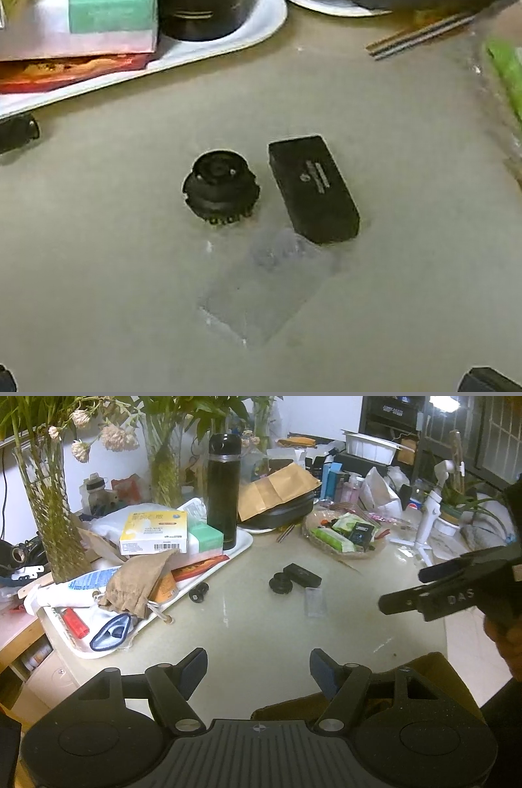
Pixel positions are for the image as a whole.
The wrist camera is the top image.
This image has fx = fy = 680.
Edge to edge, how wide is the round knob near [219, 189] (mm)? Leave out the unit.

39

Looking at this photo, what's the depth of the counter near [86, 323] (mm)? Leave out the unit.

321

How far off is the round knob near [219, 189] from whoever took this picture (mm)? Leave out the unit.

355

